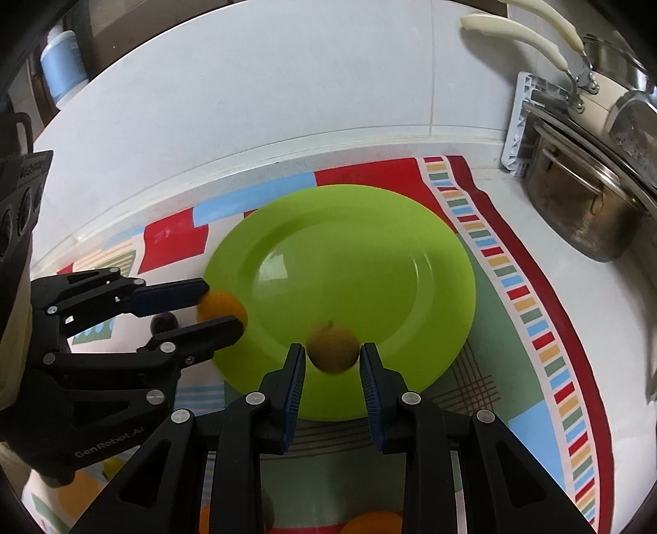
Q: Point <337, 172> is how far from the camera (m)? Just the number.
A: 0.276
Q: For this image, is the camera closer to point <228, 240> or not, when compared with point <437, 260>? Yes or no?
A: No.
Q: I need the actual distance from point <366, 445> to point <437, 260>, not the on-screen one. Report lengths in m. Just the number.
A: 0.145
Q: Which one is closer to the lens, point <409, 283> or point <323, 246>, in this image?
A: point <409, 283>
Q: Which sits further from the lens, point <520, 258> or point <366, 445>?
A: point <520, 258>
